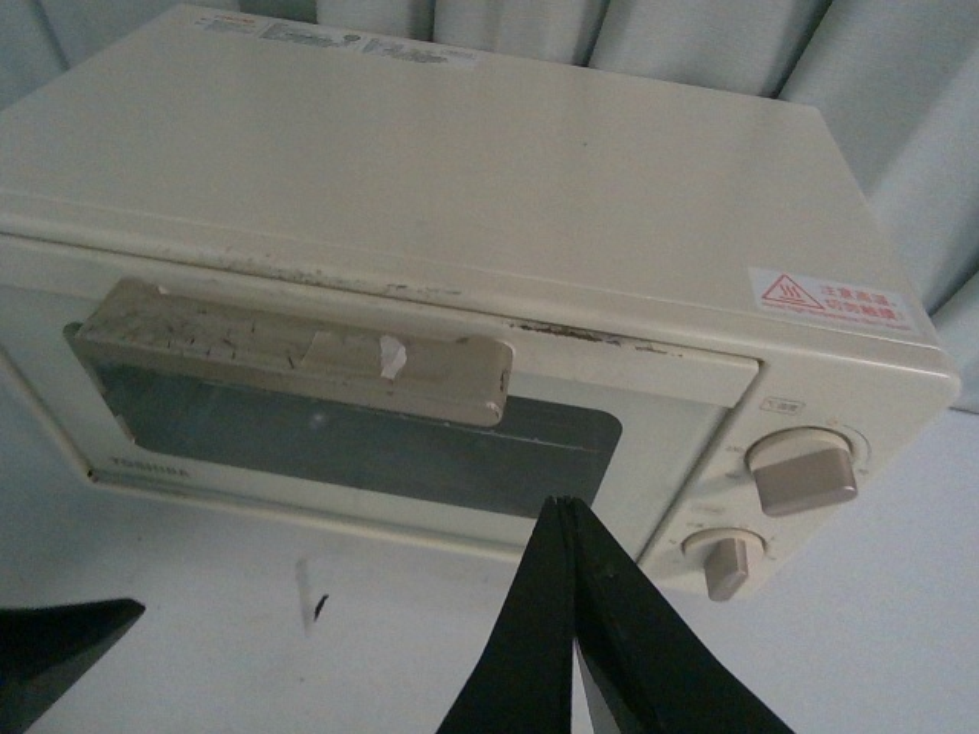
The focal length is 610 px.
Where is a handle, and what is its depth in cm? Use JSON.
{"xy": [292, 360], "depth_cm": 18.7}
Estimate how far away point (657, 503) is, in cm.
26.5
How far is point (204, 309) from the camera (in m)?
0.196
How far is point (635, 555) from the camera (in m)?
0.304
